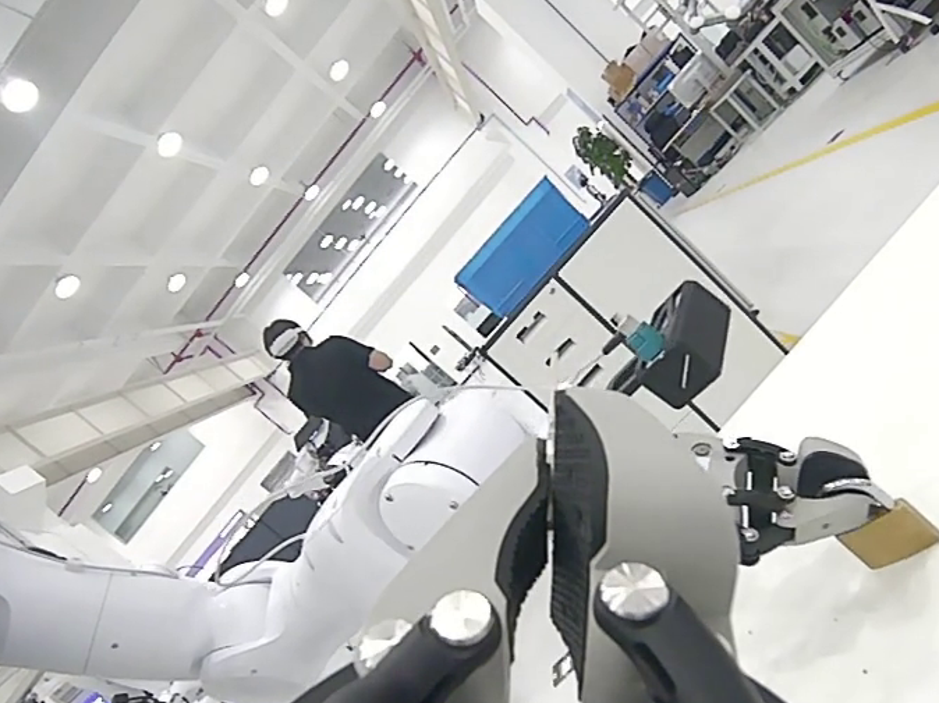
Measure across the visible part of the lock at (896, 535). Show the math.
Real size ≈ 4.3 cm
Edge pixels: (860, 560), (925, 516)
Size in pixels = sqrt((925 - 860)^2 + (560 - 516)^2) = 78 px
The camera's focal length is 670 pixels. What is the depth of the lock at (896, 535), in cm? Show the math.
Distance from the camera = focal length * real size / size in pixels = 670 * 4.3 / 78 = 36.9 cm
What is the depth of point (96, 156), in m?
4.04
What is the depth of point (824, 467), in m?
0.37
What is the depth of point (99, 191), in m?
4.28
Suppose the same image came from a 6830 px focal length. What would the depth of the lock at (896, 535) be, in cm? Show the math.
Distance from the camera = focal length * real size / size in pixels = 6830 * 4.3 / 78 = 376.5 cm
